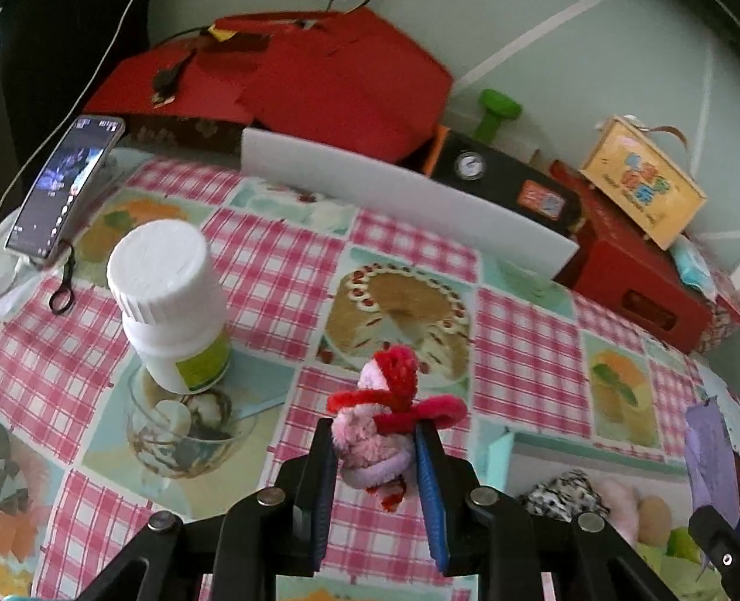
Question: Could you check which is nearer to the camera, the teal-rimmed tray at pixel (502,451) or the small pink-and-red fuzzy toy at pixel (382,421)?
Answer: The small pink-and-red fuzzy toy is the nearer one.

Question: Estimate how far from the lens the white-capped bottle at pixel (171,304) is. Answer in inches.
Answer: About 5.1 inches from the camera.

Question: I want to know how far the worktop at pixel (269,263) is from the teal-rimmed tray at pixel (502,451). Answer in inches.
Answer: Around 8.6 inches, point to point.

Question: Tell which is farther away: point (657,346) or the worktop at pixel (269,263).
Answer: Looks like point (657,346).

